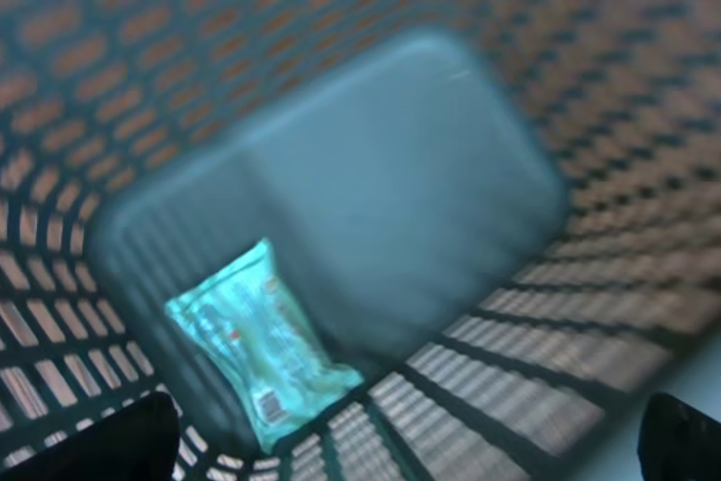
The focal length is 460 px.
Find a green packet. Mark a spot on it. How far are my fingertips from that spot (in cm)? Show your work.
Where the fingertips would meet: at (397, 419), depth ≈ 9.5 cm
Green packet: at (240, 317), depth ≈ 34.0 cm
Ahead = object depth - fingertip depth = 34.0 - 9.5 = 24.5 cm
Right of the fingertips ≈ -11.8 cm
Down from the fingertips ≈ 1.1 cm
Straight-line distance = √(ahead² + right² + down²) = √(24.5² + (-11.8)² + 1.1²) = 27.2 cm
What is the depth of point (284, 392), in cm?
34.2
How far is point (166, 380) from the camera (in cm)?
32.5
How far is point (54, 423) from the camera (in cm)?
20.6
